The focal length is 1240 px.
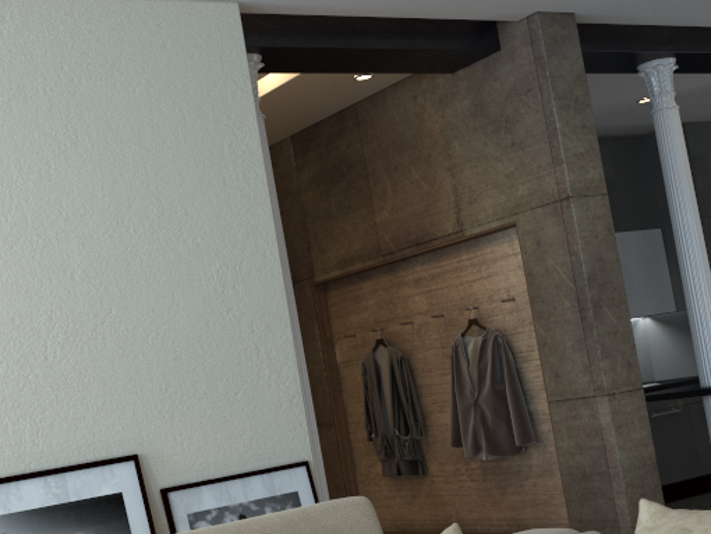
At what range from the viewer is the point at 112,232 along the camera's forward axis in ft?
16.0

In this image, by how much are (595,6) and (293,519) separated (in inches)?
158

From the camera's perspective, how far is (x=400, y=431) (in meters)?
7.67

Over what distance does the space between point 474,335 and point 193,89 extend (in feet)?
8.73

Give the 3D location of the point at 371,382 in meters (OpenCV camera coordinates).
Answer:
(0.10, 0.74, 7.89)

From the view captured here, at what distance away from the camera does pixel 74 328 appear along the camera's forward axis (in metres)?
4.70

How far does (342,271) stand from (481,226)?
135cm

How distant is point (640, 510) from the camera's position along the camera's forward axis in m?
3.89

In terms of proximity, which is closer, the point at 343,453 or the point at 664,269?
the point at 343,453

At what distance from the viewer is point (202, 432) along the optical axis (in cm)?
494

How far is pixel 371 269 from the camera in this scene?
7.92 meters

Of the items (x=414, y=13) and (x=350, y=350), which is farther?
(x=350, y=350)

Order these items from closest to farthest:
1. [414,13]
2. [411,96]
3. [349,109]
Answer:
[414,13]
[411,96]
[349,109]

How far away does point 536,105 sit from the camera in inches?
257

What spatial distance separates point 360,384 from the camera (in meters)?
8.10

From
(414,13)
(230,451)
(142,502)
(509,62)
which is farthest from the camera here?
(509,62)

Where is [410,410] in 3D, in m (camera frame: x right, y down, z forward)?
(0.33, 0.88, 7.56)

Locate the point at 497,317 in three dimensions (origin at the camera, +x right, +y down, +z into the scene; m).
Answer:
(0.79, 0.28, 7.03)

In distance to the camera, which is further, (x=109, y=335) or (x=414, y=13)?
(x=414, y=13)

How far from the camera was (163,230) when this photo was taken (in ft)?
16.4

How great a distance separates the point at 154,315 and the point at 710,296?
388 cm

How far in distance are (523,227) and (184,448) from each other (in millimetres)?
2542

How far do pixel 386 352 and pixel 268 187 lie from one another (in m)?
2.67
